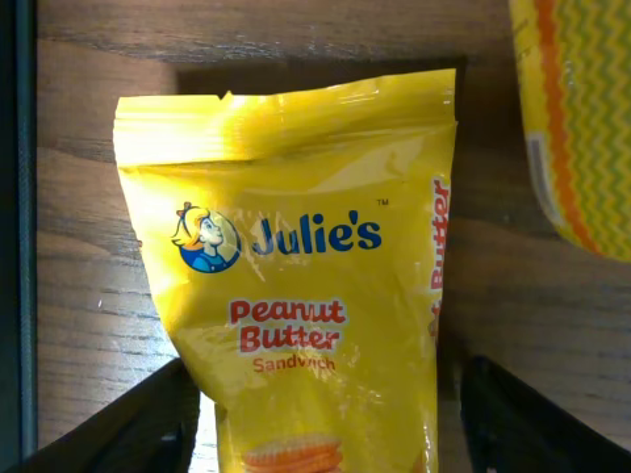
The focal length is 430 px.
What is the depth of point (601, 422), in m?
0.095
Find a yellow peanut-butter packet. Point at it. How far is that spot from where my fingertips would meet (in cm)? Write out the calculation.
Where the fingertips would meet: at (323, 391), depth ≈ 9.5 cm
Yellow peanut-butter packet: at (285, 185), depth ≈ 7.4 cm
Ahead = object depth - fingertip depth = 7.4 - 9.5 = -2.1 cm
Right of the fingertips ≈ -0.7 cm
Down from the fingertips ≈ -4.3 cm
Straight-line distance = √(ahead² + right² + down²) = √((-2.1)² + (-0.7)² + (-4.3)²) = 4.8 cm
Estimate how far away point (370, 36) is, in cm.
8.5
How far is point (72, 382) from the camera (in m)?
0.115
